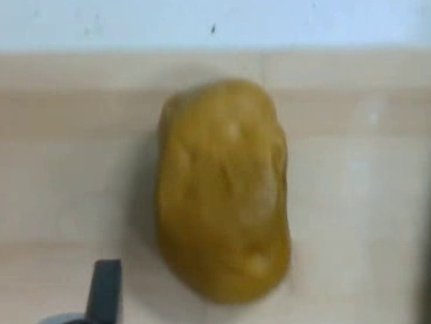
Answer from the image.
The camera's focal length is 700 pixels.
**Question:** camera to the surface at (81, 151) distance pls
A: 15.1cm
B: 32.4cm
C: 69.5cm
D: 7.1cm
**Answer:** B

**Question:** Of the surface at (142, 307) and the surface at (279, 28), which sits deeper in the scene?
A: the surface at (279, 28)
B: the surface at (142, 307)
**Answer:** A

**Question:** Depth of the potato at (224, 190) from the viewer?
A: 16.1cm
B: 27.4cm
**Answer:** B

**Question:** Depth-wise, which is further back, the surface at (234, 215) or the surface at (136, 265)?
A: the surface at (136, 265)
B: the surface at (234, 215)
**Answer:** A

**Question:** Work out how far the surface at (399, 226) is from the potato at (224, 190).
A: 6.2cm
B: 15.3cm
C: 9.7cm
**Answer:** C

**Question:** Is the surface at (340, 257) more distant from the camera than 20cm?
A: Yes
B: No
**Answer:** A

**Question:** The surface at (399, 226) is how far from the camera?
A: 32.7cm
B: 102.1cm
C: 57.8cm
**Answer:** A

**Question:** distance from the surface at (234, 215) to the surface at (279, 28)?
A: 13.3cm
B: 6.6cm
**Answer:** A

